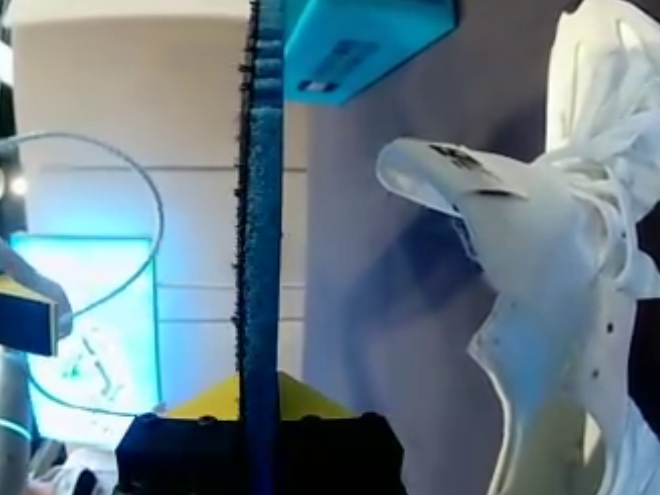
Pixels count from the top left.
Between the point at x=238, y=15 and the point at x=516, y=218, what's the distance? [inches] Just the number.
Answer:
66.2
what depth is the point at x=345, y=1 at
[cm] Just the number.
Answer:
32.1
